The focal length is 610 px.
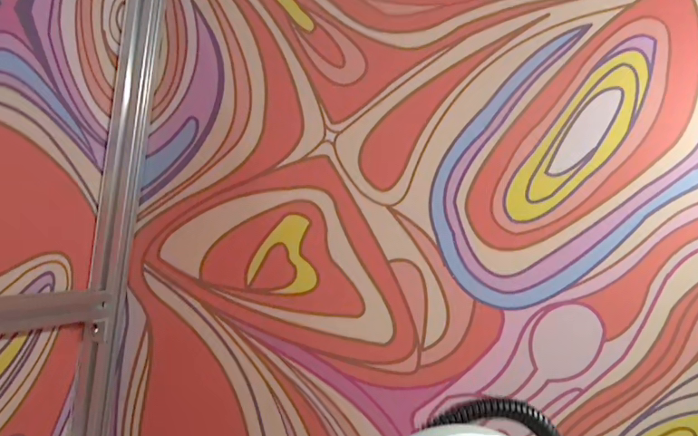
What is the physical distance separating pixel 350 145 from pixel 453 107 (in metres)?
0.135

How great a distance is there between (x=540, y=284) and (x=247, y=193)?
384 millimetres

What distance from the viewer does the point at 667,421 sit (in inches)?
26.37

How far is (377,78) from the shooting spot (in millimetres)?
766

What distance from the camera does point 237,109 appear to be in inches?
31.94

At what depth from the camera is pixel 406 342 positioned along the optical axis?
2.427ft

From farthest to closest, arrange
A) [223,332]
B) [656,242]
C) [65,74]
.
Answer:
[223,332] > [65,74] > [656,242]

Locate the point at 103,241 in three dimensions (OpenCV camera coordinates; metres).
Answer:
(-0.301, 0.031, 0.813)

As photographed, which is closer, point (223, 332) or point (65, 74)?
point (65, 74)

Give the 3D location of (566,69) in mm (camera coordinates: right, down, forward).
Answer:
(265, -167, 714)

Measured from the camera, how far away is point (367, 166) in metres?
0.763

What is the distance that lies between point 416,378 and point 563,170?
0.297 meters

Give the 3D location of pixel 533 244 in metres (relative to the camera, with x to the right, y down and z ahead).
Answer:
(0.226, 0.031, 0.712)

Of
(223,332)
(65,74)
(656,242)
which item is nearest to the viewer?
(656,242)

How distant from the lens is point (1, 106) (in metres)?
0.666

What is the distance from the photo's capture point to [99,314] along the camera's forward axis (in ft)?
2.580

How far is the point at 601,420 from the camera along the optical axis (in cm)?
68.5

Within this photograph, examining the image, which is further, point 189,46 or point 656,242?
point 189,46

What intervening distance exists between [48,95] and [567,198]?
1.954 feet

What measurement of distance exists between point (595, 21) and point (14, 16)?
62.9cm

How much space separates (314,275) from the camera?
30.39 inches

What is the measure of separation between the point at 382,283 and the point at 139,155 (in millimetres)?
351

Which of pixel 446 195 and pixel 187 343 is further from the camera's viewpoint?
pixel 187 343
